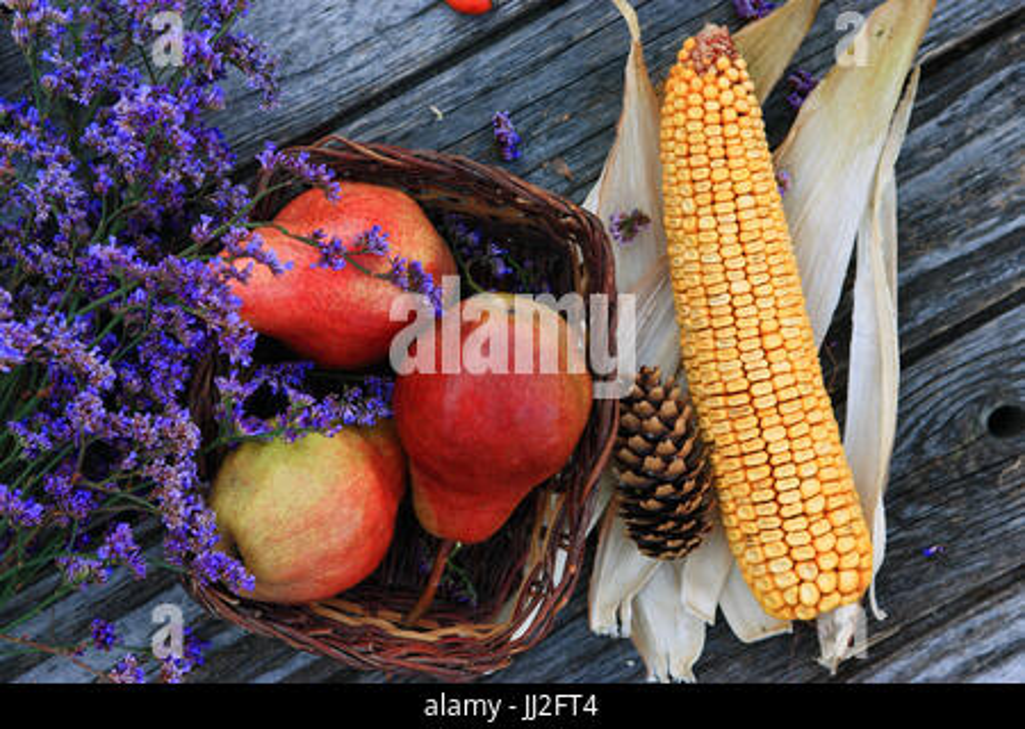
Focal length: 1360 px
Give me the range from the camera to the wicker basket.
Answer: about 474mm
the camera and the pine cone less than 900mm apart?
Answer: yes
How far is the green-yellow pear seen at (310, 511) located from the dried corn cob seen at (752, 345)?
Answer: about 153mm
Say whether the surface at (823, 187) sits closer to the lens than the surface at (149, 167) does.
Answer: no
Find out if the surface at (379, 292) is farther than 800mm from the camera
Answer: no
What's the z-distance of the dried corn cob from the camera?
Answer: about 448mm
